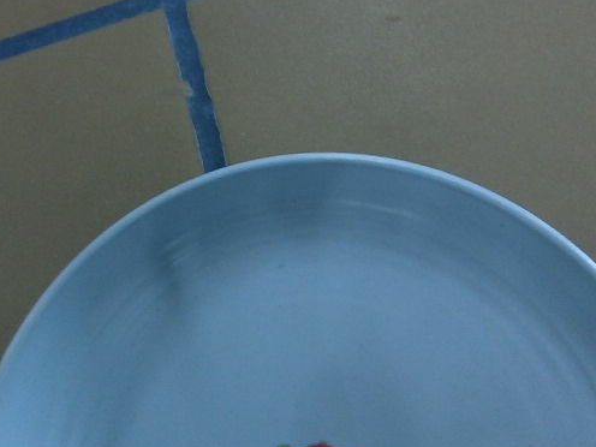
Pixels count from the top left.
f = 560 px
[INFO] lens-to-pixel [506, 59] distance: 0.202 m
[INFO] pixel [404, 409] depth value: 0.173 m
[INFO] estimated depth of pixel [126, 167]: 0.204 m
